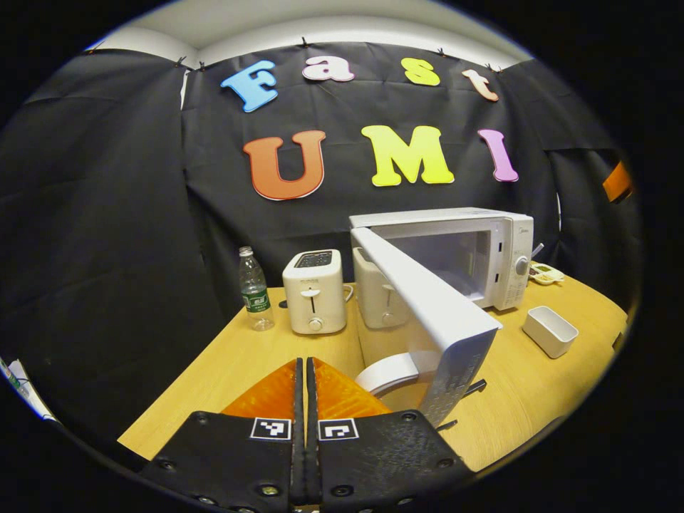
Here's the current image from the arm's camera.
**Estimate the distance from the camera to the spot at [151, 117].**
The depth is 458 mm.

**Can you measure the open microwave door @ [427, 313] to the spot at [151, 117]?**
Just about 1027 mm.

**How far is the spot at [291, 267] to the spot at [407, 119]?**
I'd say 833 mm.

**When you look at this picture and think about how far things are from the camera, which would you say is nearer, the open microwave door @ [427, 313] or the spot at [365, 113]?**
Looks like the open microwave door @ [427, 313].

**Give the depth of the spot at [291, 267] relative to the camera.**
Around 490 mm.

